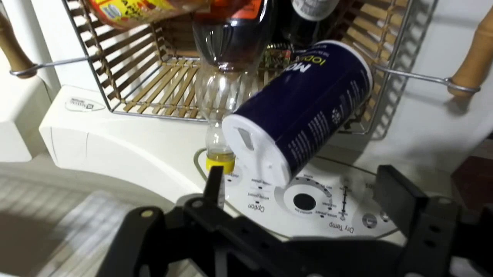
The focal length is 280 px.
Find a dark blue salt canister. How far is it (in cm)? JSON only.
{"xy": [278, 130], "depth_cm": 23.9}
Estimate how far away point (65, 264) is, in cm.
60.7
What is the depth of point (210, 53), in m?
0.296
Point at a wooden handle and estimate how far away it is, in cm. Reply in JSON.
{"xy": [21, 64], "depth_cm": 29.3}
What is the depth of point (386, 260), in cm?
8.6
